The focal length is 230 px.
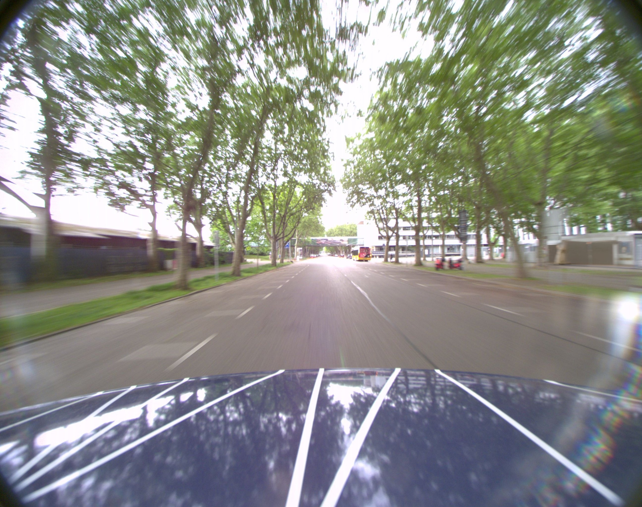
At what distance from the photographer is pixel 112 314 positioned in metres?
7.67

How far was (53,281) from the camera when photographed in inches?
464

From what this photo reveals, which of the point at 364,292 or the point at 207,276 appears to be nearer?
the point at 364,292

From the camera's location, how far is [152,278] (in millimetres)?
16841

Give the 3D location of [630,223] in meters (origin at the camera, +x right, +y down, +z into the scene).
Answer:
(55.91, -5.87, 40.83)

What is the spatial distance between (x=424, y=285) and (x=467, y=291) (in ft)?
7.24

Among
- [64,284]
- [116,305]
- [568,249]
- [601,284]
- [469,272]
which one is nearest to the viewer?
[116,305]

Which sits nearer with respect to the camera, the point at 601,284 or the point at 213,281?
the point at 601,284

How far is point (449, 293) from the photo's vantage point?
32.0 ft

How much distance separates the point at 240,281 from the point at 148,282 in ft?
18.3

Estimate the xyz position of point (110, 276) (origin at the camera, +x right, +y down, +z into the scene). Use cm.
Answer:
(-1528, 145, 1628)

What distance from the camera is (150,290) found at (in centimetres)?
1082

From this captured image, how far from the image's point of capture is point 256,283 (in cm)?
1486

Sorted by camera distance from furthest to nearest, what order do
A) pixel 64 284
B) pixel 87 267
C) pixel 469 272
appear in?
pixel 469 272
pixel 87 267
pixel 64 284

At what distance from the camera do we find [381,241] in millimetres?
74034

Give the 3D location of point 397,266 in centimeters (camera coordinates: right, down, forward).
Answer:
(936, 137, 2815)

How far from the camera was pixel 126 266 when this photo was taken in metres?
17.7

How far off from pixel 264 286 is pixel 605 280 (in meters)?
18.7

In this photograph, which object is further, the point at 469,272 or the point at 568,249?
the point at 568,249

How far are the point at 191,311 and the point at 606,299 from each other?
49.0ft

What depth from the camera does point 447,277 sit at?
16707 millimetres

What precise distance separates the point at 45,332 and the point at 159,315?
243 cm

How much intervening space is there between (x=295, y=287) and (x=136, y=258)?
51.4 feet
